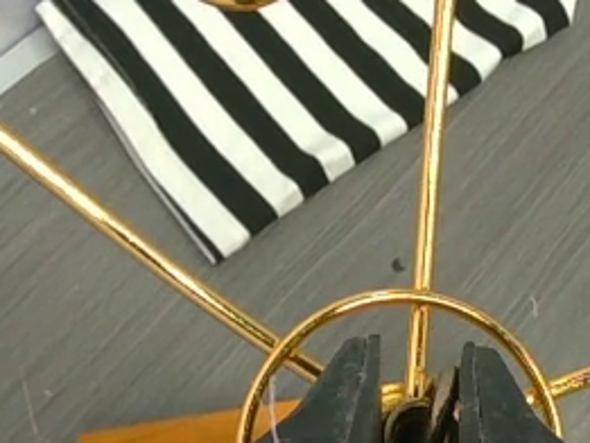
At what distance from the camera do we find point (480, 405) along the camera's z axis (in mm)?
108

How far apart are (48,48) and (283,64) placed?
0.449ft

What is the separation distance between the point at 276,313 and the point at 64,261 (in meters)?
0.12

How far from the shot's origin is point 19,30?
55.8cm

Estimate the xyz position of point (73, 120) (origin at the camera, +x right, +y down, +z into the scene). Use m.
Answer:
(-0.123, -0.056, 0.528)

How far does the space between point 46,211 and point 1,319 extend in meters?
0.06

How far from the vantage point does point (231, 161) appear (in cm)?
51.1

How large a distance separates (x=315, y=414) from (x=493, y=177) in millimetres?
435

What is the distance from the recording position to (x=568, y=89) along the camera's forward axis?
0.55 m

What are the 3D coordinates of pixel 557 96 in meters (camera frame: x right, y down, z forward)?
(0.166, -0.080, 0.545)

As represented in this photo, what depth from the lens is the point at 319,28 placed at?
0.55 metres

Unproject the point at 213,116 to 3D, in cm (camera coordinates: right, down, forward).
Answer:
(-4.5, -6.0, 52.2)

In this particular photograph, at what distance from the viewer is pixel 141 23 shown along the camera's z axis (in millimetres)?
540

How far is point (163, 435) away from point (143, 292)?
0.08m

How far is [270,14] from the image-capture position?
0.55m

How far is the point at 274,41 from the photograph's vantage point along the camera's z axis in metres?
0.54

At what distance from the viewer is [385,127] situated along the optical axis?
20.52 inches

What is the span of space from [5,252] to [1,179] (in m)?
0.04
